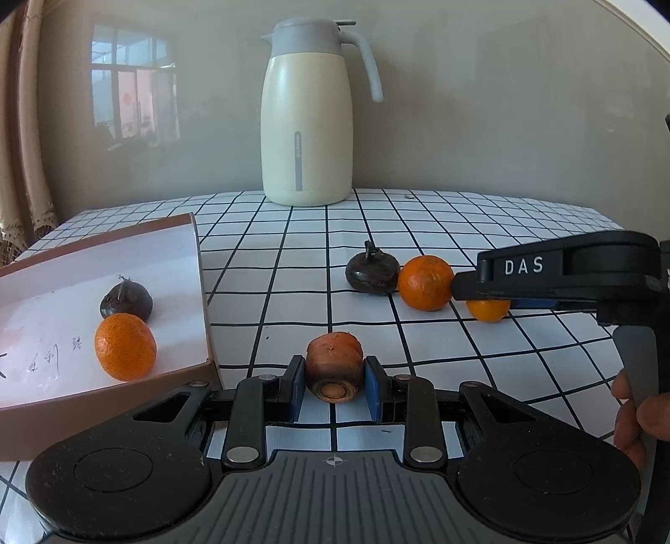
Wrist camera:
How far does the camera sit from the point at (473,97)? I need it in centimeters. Answer in JSON. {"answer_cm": 43.8}
how far away is the dark fruit at (372,274) from the camera in this shot
I need it in centimeters. Answer in JSON. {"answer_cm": 23.1}
depth of the cream thermos jug at (306,121)
I need it in centimeters. Answer in JSON. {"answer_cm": 35.6}
depth from camera for the point at (290,294)
I need it in centimeters. Answer in JSON. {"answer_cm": 24.3}
need distance the smaller orange at (488,310) to the dark fruit at (372,274)
I need it in centimeters. Answer in JSON. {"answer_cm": 8.9}
farther from camera: the point at (135,331) or the smaller orange at (488,310)? Answer in JSON. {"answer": "smaller orange at (488,310)"}
Distance from camera: which is greater, the point at (364,42) or the point at (322,383)? Answer in JSON. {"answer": "point at (364,42)"}
At what distance from the camera does the point at (155,119) appear? I need it in centimeters. Answer in JSON. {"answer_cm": 43.4}
